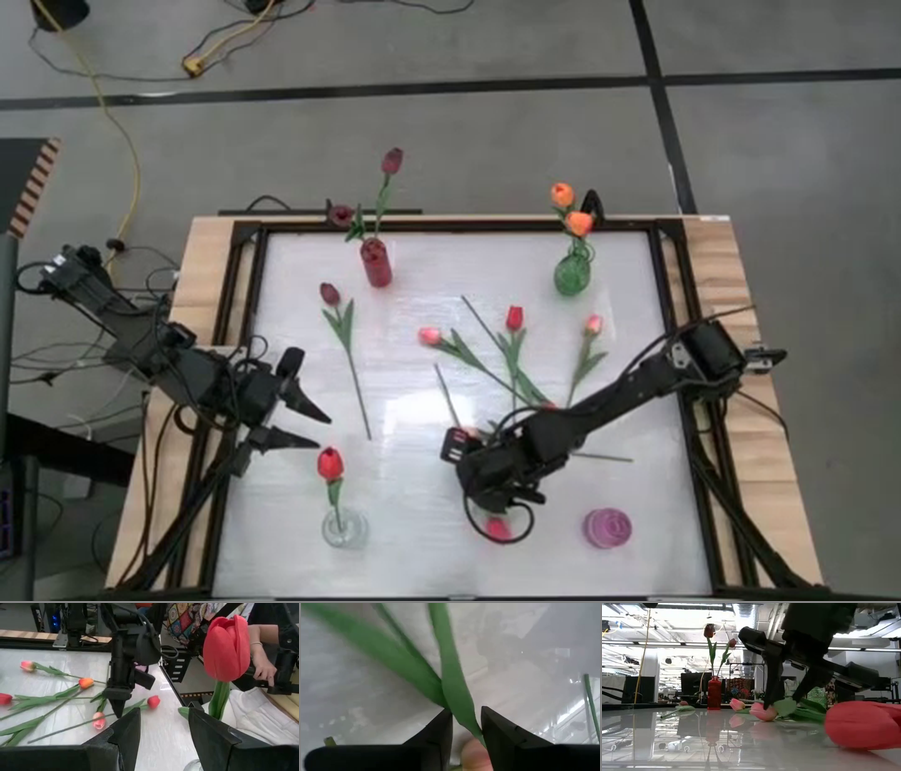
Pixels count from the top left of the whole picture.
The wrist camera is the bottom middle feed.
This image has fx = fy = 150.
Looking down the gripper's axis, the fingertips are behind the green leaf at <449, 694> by 0.5 in.
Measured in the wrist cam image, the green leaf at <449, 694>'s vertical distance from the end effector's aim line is 0.4 in up.
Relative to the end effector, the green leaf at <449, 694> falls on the left.
